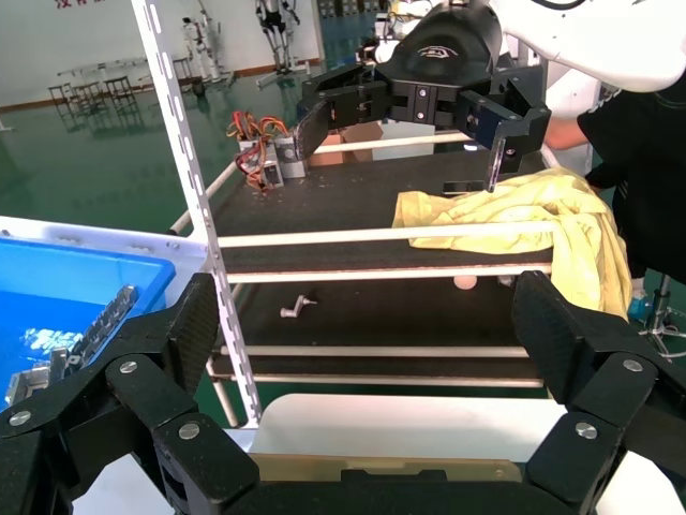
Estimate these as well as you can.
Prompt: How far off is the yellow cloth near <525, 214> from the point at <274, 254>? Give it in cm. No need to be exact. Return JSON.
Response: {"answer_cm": 62}

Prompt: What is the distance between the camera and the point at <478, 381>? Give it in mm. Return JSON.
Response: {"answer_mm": 1329}

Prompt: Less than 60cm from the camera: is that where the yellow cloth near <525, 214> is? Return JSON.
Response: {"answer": false}

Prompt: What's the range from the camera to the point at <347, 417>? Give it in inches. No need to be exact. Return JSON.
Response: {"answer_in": 30}

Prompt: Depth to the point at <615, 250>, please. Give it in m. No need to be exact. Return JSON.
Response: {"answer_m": 1.10}

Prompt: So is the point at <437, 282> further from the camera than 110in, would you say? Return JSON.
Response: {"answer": false}

